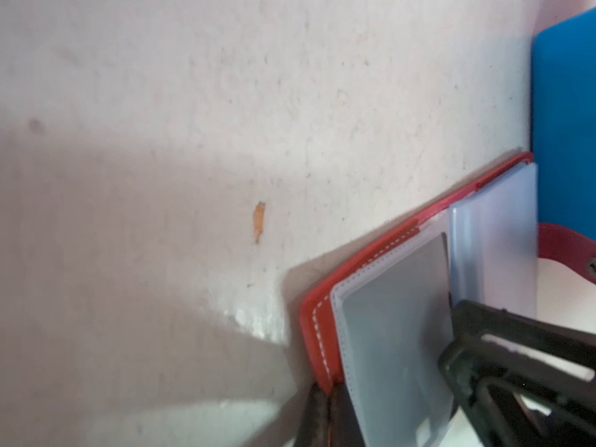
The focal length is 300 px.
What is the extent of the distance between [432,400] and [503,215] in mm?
87

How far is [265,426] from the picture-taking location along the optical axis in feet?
0.28

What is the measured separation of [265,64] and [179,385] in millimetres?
72

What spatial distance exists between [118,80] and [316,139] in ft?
0.14

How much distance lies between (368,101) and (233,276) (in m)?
0.06

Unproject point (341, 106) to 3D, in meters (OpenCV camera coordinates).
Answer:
(0.013, -0.030, 0.084)

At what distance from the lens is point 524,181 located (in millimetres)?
146

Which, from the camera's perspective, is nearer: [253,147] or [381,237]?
[253,147]

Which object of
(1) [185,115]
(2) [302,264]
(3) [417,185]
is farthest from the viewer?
(3) [417,185]

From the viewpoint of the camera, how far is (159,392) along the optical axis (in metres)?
0.07

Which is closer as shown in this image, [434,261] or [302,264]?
[302,264]

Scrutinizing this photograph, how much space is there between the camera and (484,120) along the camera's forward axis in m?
0.13

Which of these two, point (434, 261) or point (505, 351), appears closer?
point (505, 351)

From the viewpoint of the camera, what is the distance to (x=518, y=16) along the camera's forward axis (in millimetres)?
134

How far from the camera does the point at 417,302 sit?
0.350 feet

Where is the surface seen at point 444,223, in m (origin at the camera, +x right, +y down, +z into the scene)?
(0.057, 0.000, 0.113)

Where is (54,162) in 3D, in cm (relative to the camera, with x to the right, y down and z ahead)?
(-4.0, -1.0, 5.5)

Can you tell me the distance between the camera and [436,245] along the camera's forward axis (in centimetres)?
11.1

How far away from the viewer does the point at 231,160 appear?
0.07 meters

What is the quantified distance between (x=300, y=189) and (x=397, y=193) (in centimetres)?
4.0

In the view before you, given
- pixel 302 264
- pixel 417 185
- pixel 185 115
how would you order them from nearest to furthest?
pixel 185 115
pixel 302 264
pixel 417 185

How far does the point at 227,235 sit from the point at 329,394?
52 mm

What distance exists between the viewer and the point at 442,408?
12.1cm
